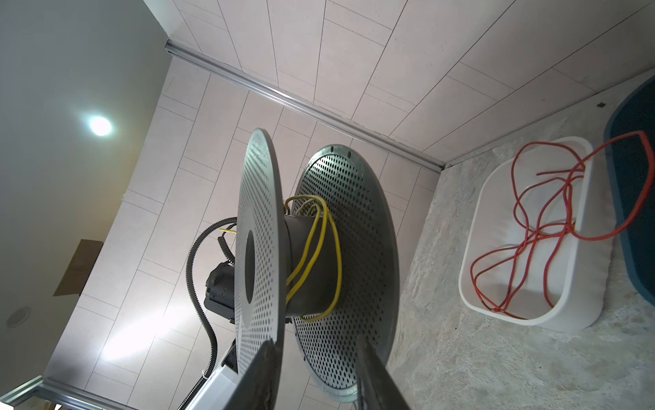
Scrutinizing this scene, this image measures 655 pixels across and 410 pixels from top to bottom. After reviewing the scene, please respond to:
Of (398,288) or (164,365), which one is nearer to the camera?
(398,288)

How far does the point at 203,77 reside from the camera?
29.24 inches

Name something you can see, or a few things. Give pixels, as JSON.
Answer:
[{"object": "loose wire", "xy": [527, 225]}, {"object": "cables", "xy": [316, 248]}]

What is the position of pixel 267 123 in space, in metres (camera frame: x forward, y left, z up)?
(0.760, 0.159, 0.300)

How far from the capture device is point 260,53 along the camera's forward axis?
0.616 metres

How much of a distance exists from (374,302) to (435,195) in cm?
67.4

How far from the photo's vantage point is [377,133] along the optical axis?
755mm

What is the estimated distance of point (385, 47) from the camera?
1.489 feet

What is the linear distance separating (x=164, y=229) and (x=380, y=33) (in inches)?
30.23

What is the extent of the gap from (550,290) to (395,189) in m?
0.504

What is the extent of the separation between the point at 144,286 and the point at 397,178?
0.883 metres

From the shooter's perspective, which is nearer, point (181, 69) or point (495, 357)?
point (495, 357)

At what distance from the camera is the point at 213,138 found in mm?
753

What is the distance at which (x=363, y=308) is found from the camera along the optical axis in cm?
14.8

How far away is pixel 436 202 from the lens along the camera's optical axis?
2.252 ft

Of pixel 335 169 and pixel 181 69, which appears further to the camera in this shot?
pixel 181 69

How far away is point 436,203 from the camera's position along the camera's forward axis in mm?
689

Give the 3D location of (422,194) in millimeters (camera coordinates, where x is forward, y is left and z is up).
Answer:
(783, -364, 84)
